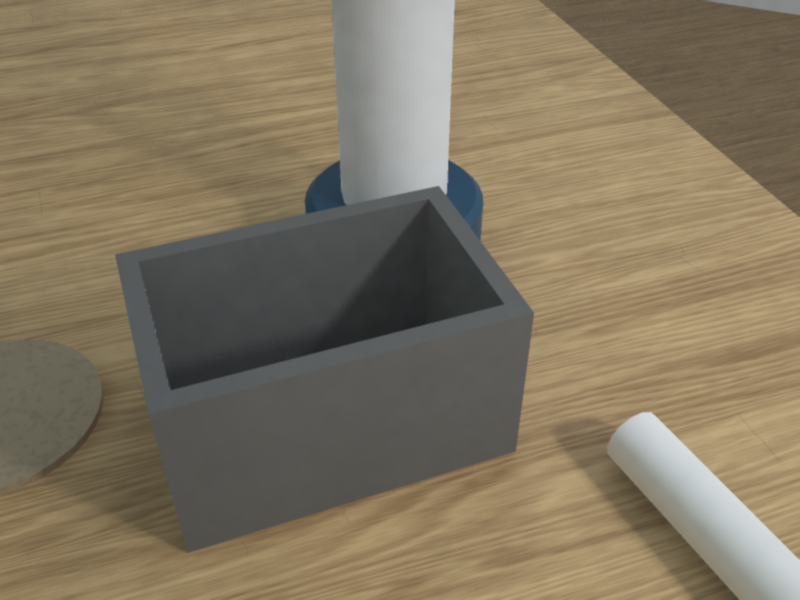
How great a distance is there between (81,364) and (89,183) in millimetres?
164

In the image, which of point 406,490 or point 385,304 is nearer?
point 406,490

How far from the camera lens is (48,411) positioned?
37.7 centimetres

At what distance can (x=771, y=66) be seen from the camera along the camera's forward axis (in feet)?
7.734

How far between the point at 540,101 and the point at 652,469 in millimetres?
337

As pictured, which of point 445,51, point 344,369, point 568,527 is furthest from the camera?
point 445,51

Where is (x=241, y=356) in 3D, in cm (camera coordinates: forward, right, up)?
(38.7, -7.1, -2.5)

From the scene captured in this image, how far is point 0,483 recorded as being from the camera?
0.347 metres

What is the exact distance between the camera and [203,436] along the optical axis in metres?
0.292

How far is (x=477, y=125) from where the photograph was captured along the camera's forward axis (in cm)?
57.5

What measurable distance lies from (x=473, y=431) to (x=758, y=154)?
1888 millimetres

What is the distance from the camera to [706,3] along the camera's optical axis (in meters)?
2.692

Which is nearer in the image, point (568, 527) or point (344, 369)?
point (344, 369)

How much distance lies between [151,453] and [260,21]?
449 millimetres

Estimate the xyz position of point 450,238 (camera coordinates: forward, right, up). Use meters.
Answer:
(0.356, 0.021, 0.025)

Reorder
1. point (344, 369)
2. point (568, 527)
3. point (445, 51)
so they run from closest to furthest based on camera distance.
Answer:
1. point (344, 369)
2. point (568, 527)
3. point (445, 51)

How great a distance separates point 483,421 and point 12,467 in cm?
19.3

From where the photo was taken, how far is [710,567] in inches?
12.36

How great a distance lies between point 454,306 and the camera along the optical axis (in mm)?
371

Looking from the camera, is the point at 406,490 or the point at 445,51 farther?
the point at 445,51

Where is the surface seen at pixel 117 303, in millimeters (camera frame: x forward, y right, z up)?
(438, -143, -2)

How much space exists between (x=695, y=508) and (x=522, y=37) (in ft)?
1.515

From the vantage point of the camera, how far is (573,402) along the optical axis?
38.6 cm
